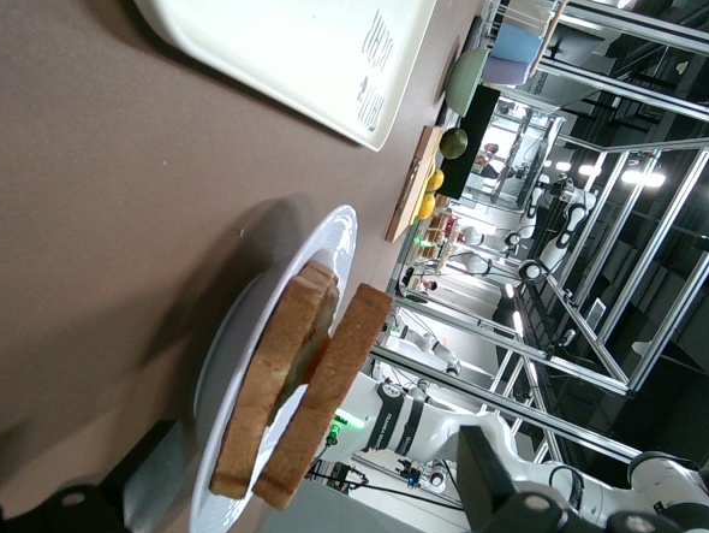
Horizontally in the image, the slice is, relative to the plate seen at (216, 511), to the right.
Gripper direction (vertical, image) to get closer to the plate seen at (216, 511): down.
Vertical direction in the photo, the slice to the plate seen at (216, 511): down.
